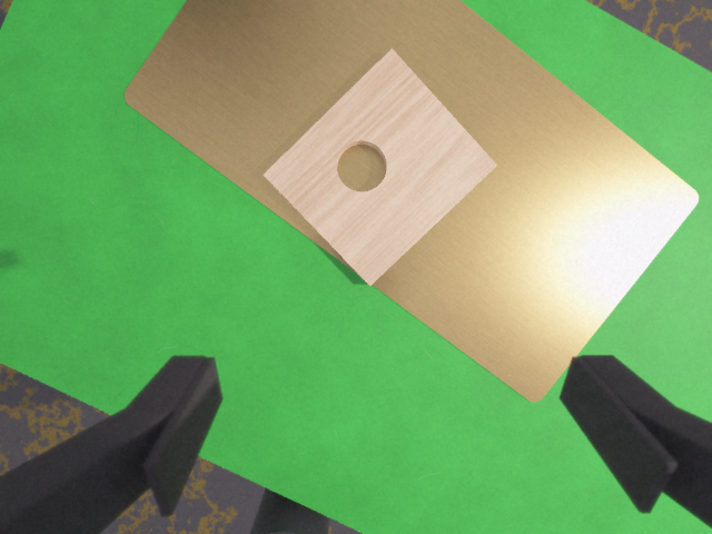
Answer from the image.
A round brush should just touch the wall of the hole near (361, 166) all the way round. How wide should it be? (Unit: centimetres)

4.8

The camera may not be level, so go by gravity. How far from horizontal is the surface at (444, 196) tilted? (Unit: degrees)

0

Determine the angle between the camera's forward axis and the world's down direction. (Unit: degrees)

4

